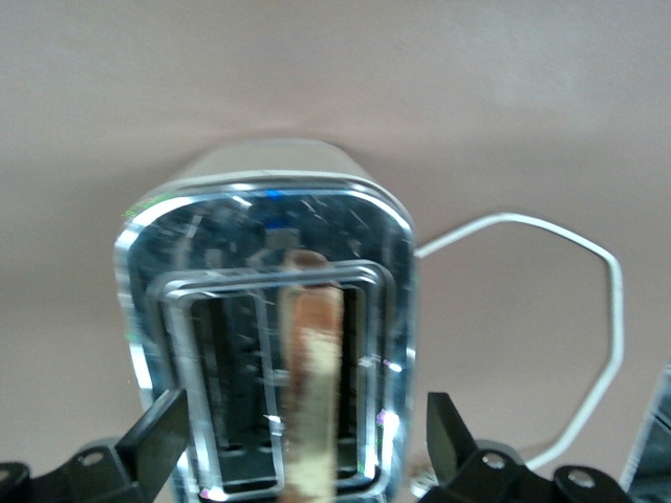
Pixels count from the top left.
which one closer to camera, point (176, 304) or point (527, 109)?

It looks like point (176, 304) is nearer.

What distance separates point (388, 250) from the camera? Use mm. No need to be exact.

Close to 208 mm.

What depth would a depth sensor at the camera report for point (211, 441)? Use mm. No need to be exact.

Point (211, 441) sits about 240 mm away.

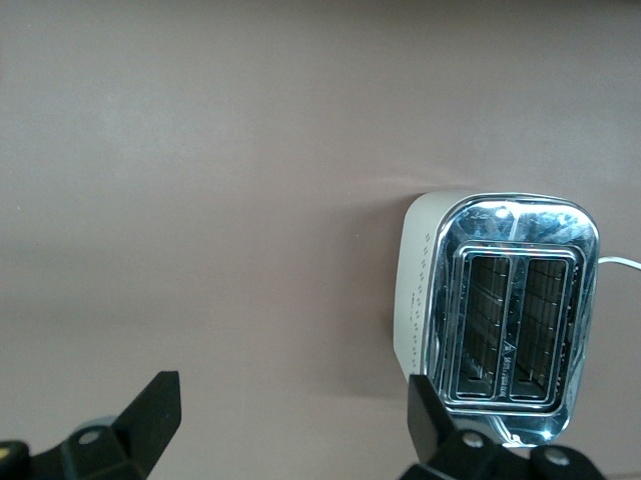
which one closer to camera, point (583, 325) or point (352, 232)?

It looks like point (583, 325) is nearer.

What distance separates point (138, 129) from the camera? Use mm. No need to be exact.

Close to 509 mm.

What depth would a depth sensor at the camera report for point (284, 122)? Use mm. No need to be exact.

Point (284, 122) sits about 508 mm away.

